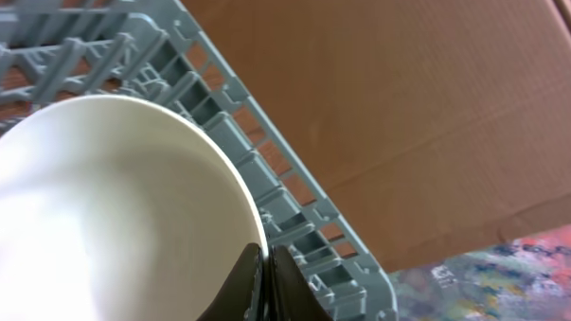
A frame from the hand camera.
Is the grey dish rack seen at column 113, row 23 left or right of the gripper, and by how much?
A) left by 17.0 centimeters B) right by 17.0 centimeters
A
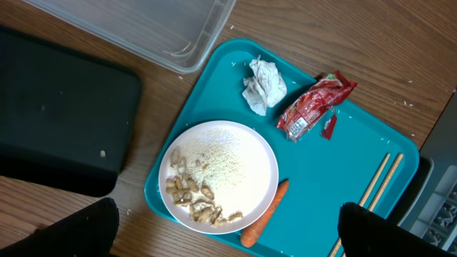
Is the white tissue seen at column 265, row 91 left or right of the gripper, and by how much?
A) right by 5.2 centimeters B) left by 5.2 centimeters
A
